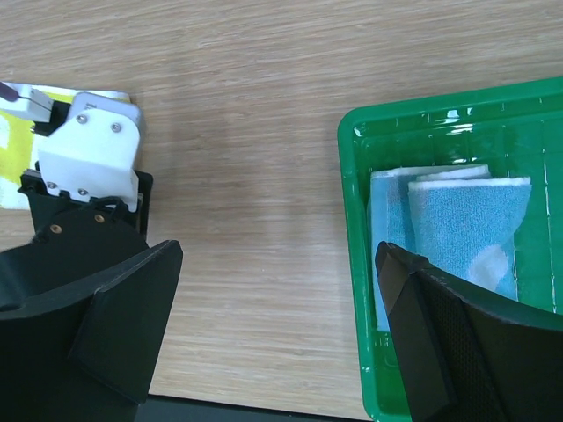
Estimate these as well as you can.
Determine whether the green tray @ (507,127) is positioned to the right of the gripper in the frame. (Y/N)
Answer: Y.
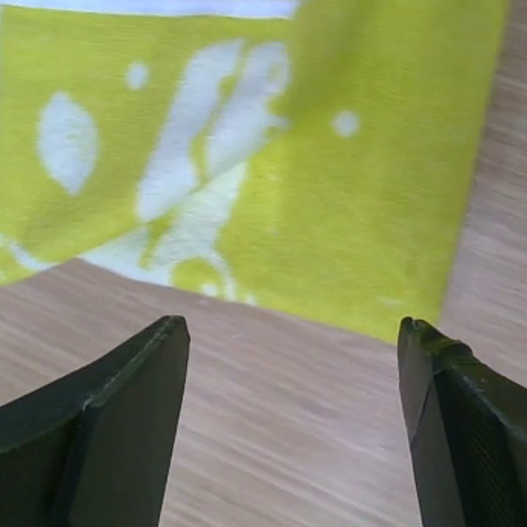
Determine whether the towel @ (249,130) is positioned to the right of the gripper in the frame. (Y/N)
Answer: N.
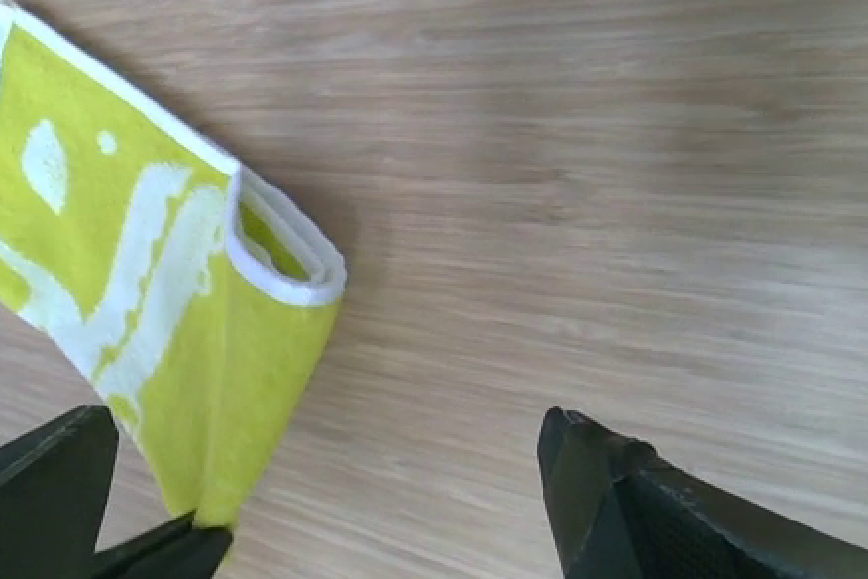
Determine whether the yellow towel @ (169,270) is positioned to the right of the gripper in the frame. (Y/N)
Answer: N.
